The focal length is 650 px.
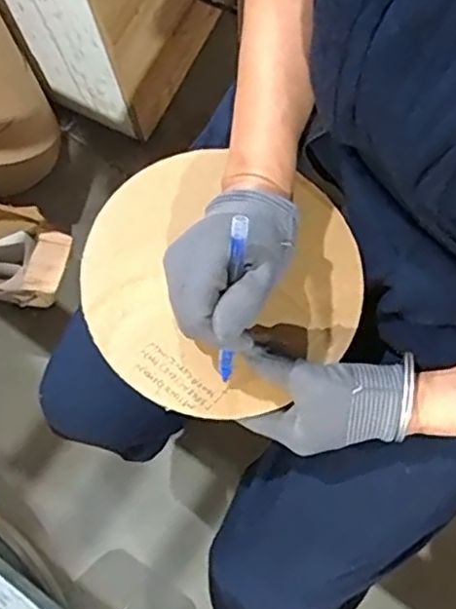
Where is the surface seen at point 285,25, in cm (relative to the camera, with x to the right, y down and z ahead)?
(3.8, -18.3, 41.9)

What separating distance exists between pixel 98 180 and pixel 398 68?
875 mm

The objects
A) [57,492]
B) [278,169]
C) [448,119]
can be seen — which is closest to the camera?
[448,119]

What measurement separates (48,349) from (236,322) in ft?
2.300

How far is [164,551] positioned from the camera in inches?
38.03

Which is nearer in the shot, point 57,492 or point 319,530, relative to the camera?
point 319,530

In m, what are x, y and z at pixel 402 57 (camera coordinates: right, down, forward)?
(0.077, -0.109, 0.283)

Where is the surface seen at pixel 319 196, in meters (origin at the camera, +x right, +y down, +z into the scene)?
(0.069, -0.082, 0.489)

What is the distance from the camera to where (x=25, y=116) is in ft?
3.213

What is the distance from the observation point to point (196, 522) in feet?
3.185

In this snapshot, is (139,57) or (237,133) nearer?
(237,133)

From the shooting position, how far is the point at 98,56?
0.901 m

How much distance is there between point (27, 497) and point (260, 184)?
2.434 ft

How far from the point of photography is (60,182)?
1.160 m

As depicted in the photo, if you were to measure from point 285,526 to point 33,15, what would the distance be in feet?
2.484

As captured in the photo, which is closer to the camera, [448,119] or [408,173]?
[448,119]

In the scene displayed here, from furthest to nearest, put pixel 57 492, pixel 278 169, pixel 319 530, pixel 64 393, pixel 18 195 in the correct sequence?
1. pixel 18 195
2. pixel 57 492
3. pixel 64 393
4. pixel 319 530
5. pixel 278 169

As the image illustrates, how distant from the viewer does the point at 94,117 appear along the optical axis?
3.713ft

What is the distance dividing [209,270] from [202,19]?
876 millimetres

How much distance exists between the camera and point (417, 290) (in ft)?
1.486

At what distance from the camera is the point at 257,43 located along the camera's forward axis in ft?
1.420

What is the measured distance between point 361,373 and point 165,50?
2.626 feet

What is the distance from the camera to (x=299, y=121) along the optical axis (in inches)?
16.86
